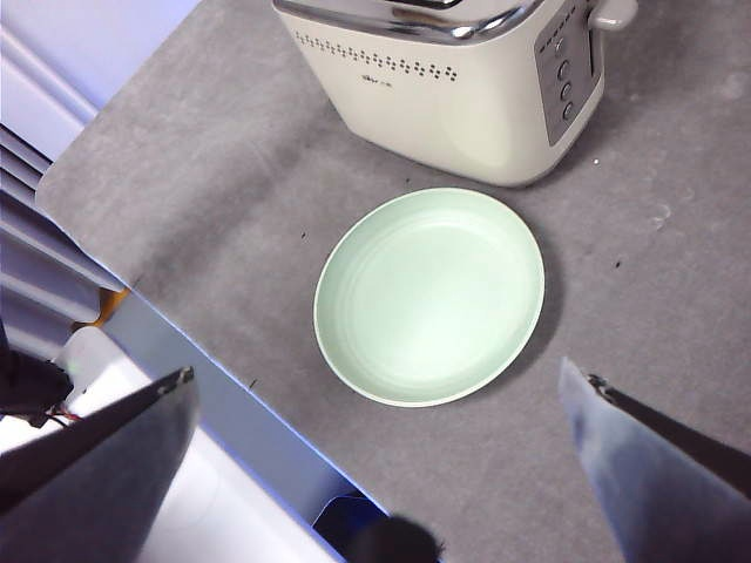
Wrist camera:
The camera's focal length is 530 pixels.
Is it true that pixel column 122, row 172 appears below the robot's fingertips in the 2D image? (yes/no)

No.

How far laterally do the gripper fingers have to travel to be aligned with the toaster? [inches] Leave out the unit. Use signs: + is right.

2.3

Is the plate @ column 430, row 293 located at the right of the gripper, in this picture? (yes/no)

Yes.

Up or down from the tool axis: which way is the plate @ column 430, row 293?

down

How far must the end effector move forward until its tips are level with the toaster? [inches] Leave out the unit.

10.6

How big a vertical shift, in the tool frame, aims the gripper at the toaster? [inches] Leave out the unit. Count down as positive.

-2.7

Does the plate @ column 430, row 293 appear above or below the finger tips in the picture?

Above.

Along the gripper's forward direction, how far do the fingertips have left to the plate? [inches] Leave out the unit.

12.0

